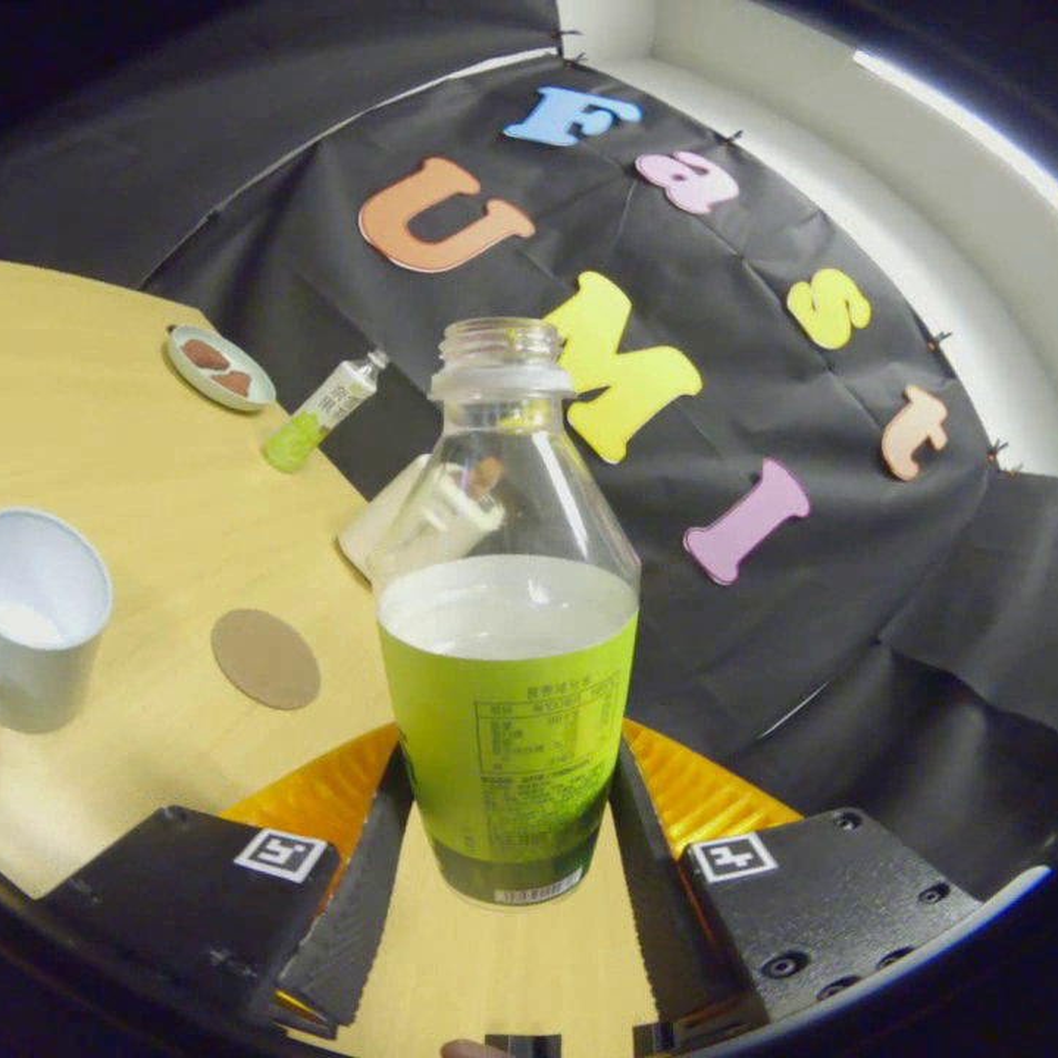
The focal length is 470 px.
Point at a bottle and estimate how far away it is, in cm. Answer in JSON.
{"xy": [507, 604], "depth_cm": 9.3}
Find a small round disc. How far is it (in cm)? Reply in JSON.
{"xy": [265, 659], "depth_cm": 33.4}
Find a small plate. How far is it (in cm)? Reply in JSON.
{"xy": [193, 343], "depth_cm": 56.1}
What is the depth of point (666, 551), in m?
0.856
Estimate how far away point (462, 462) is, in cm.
10.2
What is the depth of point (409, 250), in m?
0.720
